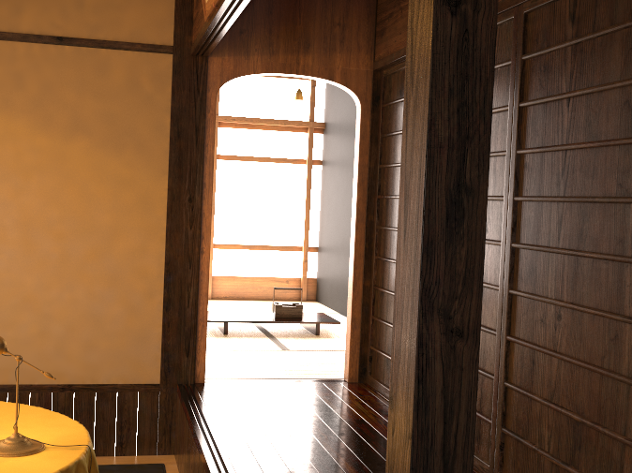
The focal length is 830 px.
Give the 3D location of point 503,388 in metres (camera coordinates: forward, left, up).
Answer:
(3.48, -0.77, -0.63)

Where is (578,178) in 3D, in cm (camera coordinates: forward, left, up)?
(302, -94, 21)

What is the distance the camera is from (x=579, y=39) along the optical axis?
3.01m

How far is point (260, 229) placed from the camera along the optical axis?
1374cm

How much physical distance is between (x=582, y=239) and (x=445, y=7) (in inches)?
75.2

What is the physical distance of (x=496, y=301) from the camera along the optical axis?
360 cm

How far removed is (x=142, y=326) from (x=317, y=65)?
194 cm

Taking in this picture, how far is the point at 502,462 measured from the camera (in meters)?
3.49

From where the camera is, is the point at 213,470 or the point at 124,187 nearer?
the point at 213,470

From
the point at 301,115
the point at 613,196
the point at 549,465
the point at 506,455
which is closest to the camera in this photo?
the point at 613,196

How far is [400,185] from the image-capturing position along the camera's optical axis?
53.5 inches

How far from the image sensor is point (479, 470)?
3.66m

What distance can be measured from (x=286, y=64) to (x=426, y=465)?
4.12 metres

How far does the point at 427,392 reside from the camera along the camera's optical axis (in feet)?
4.20

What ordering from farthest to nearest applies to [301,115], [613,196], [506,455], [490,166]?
[301,115]
[490,166]
[506,455]
[613,196]

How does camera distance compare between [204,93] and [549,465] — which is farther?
[204,93]

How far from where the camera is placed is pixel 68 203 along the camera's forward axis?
4.86m

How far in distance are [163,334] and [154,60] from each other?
1.66 m

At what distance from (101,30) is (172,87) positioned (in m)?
0.52

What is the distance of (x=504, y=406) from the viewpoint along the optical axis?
11.4 feet

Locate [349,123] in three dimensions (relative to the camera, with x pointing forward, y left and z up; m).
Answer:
(8.57, -0.34, 1.17)

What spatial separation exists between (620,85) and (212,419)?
8.58 ft

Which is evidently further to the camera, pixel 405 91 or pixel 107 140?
pixel 107 140
